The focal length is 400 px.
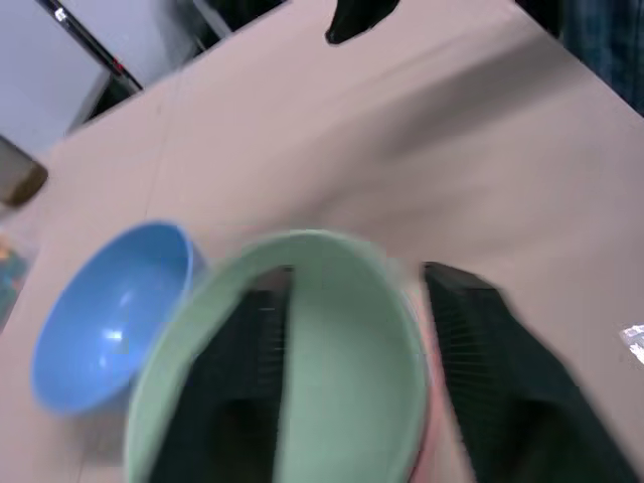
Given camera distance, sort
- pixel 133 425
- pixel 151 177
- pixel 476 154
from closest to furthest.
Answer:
pixel 133 425 < pixel 476 154 < pixel 151 177

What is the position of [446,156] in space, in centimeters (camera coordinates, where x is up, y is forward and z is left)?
(6.6, 30.5, -9.5)

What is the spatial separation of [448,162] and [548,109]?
81mm

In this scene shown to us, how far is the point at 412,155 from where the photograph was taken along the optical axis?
0.32m

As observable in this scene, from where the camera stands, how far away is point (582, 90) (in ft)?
0.94

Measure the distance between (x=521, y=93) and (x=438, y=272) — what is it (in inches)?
10.89

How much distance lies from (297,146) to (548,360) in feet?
1.19

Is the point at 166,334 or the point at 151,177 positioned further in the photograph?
the point at 151,177

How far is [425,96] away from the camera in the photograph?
13.97 inches

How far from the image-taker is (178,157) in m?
0.53

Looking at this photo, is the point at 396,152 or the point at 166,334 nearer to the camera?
the point at 166,334

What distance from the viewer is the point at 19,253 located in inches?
20.99

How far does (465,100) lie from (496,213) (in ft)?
0.40

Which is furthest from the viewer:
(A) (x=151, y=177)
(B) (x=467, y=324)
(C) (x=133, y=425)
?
(A) (x=151, y=177)

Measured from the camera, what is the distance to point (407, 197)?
300 millimetres

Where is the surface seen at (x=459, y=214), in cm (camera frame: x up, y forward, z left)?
(1.9, 27.1, -9.3)

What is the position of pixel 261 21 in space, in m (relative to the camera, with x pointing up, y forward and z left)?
(0.371, 0.663, 0.103)

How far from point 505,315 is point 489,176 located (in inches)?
9.02

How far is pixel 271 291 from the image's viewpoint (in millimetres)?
80

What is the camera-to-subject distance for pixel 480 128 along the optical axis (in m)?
0.31

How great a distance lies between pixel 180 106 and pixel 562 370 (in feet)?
2.19

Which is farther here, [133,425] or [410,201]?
[410,201]

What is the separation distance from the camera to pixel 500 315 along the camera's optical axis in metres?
0.07
